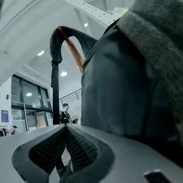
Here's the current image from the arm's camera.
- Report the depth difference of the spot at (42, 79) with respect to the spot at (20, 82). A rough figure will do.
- by 1.4 meters
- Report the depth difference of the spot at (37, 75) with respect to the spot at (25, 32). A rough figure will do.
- by 3.3 meters
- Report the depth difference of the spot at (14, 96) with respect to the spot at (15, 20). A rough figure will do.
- by 2.1 meters
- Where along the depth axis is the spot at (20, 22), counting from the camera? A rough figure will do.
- 0.7 meters or so.
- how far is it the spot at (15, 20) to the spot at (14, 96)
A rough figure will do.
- Looks like 3.3 meters.
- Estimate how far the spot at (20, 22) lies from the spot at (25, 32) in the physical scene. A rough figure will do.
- It's about 0.2 meters.
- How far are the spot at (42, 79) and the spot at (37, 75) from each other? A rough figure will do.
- Roughly 0.5 meters.
